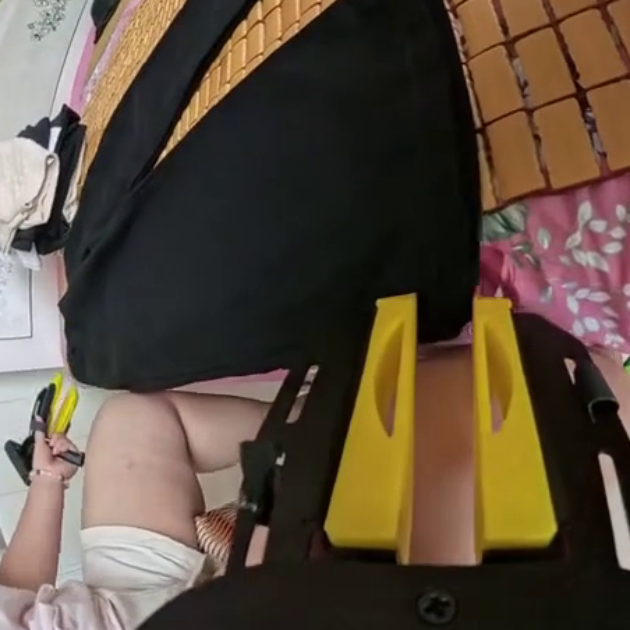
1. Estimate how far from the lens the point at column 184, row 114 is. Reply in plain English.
That's 376 mm.
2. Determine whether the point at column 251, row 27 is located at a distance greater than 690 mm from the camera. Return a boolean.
false
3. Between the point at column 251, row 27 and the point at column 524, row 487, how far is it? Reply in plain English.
Straight line: 362 mm.
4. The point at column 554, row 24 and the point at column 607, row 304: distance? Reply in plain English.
About 120 mm, straight-line.
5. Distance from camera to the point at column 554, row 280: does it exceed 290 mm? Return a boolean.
false
